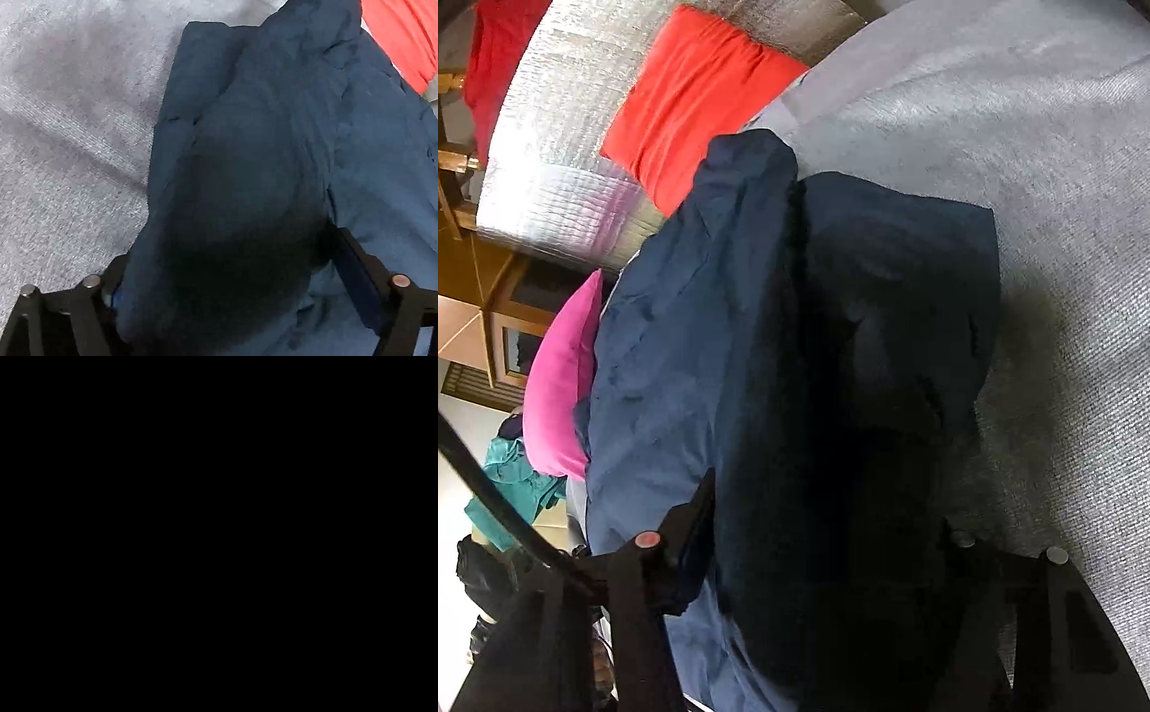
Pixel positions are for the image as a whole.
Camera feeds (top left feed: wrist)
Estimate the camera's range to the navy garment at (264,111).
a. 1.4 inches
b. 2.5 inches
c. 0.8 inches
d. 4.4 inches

d

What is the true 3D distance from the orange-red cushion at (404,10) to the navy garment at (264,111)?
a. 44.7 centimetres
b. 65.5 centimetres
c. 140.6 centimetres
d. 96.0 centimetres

b

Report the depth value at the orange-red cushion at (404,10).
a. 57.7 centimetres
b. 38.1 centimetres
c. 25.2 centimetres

b

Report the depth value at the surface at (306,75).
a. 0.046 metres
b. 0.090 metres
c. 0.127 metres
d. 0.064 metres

c

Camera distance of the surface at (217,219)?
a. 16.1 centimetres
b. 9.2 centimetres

b

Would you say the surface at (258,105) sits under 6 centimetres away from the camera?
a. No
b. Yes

a

